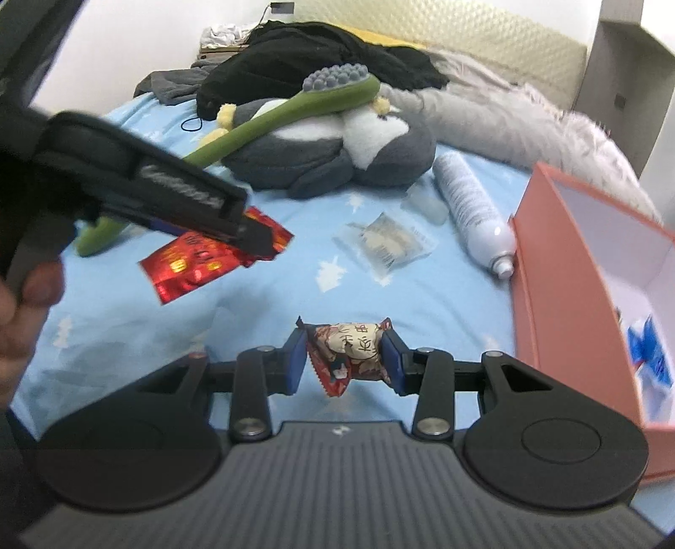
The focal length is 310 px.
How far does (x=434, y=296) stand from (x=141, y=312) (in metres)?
0.282

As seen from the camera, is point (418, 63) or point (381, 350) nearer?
point (381, 350)

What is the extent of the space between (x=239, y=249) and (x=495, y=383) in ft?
0.517

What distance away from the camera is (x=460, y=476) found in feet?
0.138

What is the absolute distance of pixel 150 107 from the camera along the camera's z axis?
0.657 metres

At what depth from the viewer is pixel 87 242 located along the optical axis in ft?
0.875

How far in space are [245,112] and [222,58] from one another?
0.821 meters

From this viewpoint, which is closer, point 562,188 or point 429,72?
point 562,188

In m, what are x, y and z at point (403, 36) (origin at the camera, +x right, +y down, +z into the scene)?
(0.354, -1.329, 1.472)

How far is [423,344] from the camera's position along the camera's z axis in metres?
0.259

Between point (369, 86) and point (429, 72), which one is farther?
point (429, 72)

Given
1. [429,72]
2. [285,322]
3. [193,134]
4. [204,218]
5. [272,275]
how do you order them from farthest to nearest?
[429,72]
[193,134]
[272,275]
[285,322]
[204,218]

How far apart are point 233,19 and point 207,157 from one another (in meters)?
1.993

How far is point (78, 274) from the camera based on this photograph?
0.828 feet

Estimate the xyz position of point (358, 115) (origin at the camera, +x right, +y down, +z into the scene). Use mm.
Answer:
(21, -195, 385)

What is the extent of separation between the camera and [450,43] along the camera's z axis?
1421 mm

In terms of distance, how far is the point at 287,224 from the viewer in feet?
1.158

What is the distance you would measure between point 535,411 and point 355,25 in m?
2.050

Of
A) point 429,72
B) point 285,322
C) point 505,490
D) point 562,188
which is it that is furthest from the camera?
point 429,72

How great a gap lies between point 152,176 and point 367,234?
0.884 feet

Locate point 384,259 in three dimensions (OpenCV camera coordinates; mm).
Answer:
(43, -3, 325)

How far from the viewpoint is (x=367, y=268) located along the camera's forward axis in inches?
12.65

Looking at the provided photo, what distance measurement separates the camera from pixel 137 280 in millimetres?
265
